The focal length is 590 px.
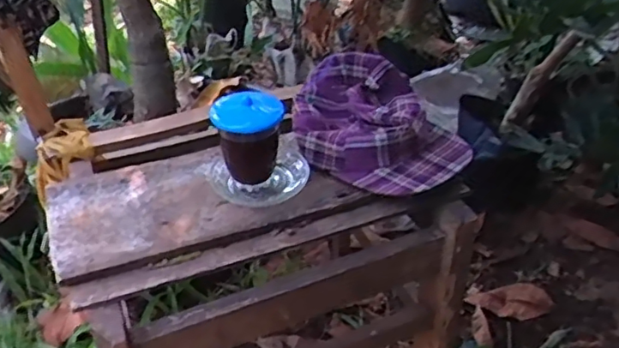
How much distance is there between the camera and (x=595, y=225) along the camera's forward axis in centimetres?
149.1

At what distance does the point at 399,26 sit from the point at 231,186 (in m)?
1.521

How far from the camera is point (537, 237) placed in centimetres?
141.7

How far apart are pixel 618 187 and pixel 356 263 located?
0.980m

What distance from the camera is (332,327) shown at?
43.01 inches

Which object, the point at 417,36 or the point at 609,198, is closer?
the point at 609,198

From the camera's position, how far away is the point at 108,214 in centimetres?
68.1

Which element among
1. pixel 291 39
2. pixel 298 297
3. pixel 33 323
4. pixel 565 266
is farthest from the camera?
pixel 291 39

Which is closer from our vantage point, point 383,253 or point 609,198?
point 383,253

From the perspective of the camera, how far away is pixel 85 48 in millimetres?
1337

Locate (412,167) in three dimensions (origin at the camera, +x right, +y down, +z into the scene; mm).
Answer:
(129, -8, 736)

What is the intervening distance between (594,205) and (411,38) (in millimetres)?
832

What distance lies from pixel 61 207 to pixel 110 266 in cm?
12.3

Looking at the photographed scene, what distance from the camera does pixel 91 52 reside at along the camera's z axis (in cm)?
134.5

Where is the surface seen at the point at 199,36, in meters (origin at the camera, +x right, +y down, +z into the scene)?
(-0.382, -0.477, 2.045)

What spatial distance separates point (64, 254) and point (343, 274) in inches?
12.14

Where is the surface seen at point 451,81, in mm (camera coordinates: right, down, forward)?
(433, -284, 1801)

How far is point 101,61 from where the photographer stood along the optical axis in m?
1.357

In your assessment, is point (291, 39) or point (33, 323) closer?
point (33, 323)

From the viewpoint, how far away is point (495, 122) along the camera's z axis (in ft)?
5.070

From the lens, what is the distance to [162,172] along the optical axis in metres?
0.741

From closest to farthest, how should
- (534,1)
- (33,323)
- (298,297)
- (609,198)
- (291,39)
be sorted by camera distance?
1. (298,297)
2. (33,323)
3. (534,1)
4. (609,198)
5. (291,39)

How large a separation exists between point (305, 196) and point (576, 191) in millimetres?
1183
